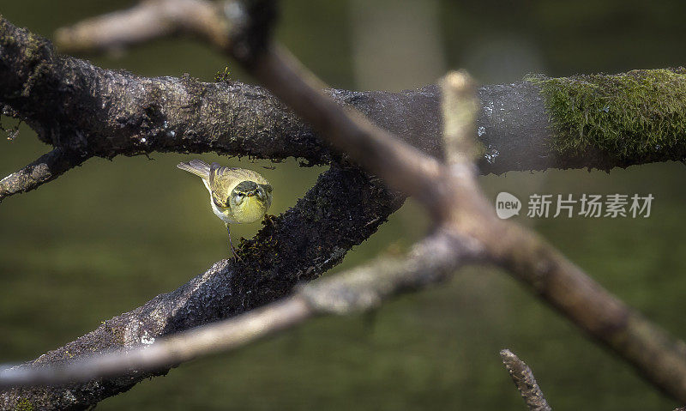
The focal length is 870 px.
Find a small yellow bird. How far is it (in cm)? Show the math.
Position in the image: (233, 192)
Edge pixels: (188, 161), (264, 214)
Size in pixels = √((264 − 188)² + (214 − 161)²) = 93 px
Physical size ≈ 7.5 cm
Distance from the camera = focal length × physical size ÷ size in pixels = 870 × 7.5 ÷ 93 = 70.2 cm
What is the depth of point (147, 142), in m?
0.534
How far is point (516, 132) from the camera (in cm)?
59.7
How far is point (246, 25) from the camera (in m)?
0.336
